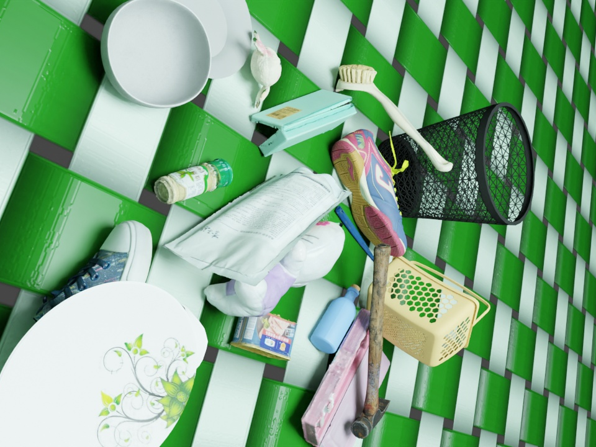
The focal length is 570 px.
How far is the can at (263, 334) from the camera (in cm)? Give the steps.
Opposite edges: (235, 325), (293, 343)
True size ≈ 9.0 cm
Size in pixels = √((293 − 235)² + (343 − 325)²) = 61 px
Distance from the camera = focal length × true size ÷ size in pixels = 570 × 9.0 ÷ 61 = 84.1 cm
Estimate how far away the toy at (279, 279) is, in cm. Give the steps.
Opposite edges: (216, 308), (345, 235)
True size ≈ 21.4 cm
Size in pixels = √((345 − 216)² + (308 − 235)²) = 148 px
Distance from the camera = focal length × true size ÷ size in pixels = 570 × 21.4 ÷ 148 = 82.4 cm
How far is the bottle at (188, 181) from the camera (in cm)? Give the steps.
Opposite edges: (155, 194), (232, 168)
True size ≈ 11.0 cm
Size in pixels = √((232 − 155)² + (194 − 168)²) = 81 px
Distance from the camera = focal length × true size ÷ size in pixels = 570 × 11.0 ÷ 81 = 77.4 cm
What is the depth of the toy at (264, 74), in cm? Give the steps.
Opposite edges: (252, 31), (260, 107)
True size ≈ 11.5 cm
Size in pixels = √((260 − 252)² + (107 − 31)²) = 76 px
Distance from the camera = focal length × true size ÷ size in pixels = 570 × 11.5 ÷ 76 = 86.2 cm
